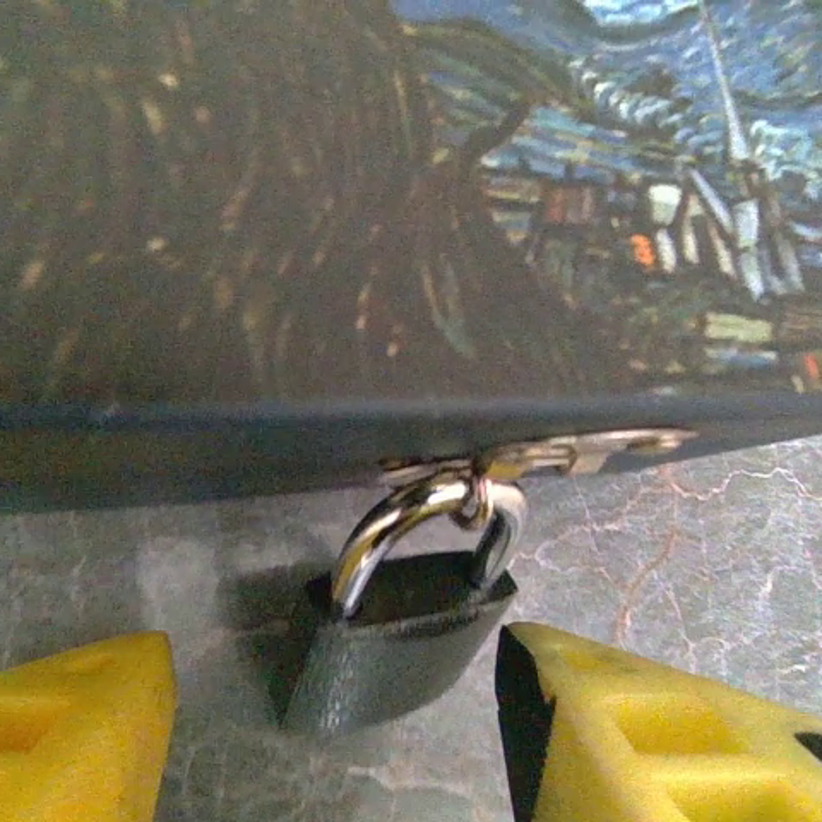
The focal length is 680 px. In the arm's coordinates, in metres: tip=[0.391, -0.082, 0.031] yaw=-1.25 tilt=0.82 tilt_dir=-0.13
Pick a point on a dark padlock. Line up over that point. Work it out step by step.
Dark padlock: pixel (387, 634)
Spot straight below the gripper: (332, 661)
Gap right in the picture ≈ 0.003 m
Gap up in the picture ≈ 0.004 m
Picture right, in the arm's axes = (cos(yaw), sin(yaw)) = (cos(-1.25), sin(-1.25)) = (0.315, -0.949)
Picture up, in the arm's axes = (-sin(yaw), cos(yaw)) = (0.949, 0.315)
Move = gap right × picture right + gap up × picture up = 0.003 × (0.315, -0.949) + 0.004 × (0.949, 0.315) = (0.005, -0.002) m
Target = tip + move = (0.391, -0.082) + (0.005, -0.002) = (0.396, -0.084) m
Length of the move = √(0.005² + (-0.002)²) = 0.005 m
Already lined up (within 0.02 m)? 0.005 < 0.02, so yes
